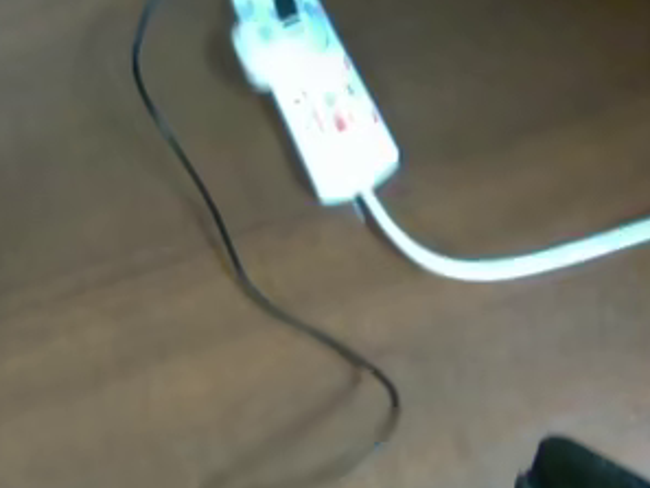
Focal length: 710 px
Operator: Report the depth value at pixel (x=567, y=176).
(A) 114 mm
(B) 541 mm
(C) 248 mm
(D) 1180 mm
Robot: B
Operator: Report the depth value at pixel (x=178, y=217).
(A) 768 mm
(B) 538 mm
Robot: B
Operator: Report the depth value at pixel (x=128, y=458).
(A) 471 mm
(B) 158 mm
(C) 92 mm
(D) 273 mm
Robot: A
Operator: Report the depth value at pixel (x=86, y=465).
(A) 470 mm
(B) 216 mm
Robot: A
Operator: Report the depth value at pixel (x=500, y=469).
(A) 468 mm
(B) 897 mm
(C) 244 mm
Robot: A
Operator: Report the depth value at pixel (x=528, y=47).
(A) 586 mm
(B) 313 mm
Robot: A
